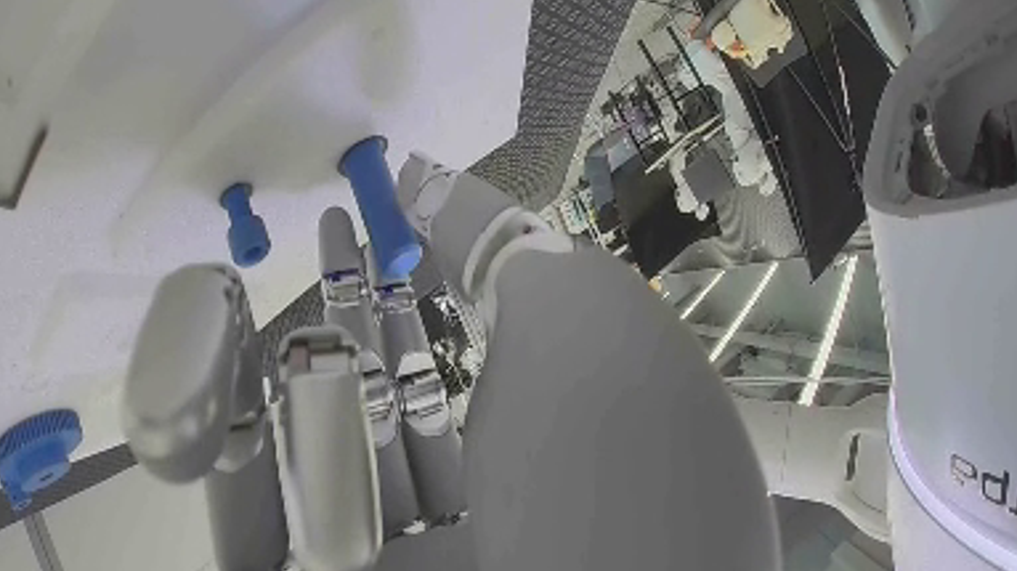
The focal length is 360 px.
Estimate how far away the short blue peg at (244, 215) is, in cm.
10.1
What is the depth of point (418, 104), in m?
0.138
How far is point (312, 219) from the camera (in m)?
0.156
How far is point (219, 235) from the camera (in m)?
0.112
